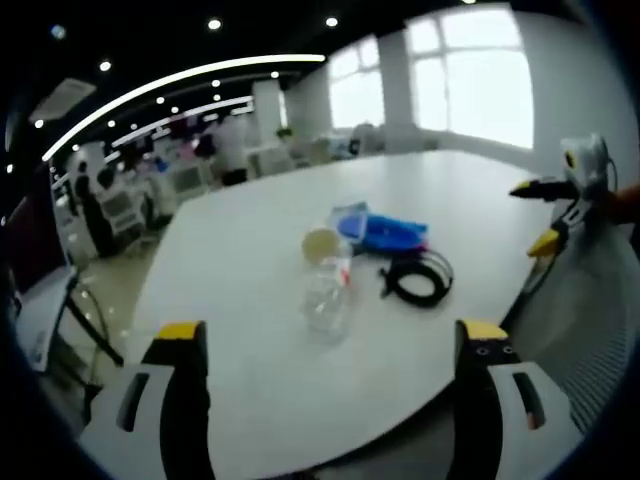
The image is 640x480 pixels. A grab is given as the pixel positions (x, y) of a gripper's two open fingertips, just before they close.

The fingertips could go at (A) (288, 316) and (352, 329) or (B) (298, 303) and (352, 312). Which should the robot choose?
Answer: B

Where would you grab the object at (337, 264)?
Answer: [[302, 290], [360, 299]]

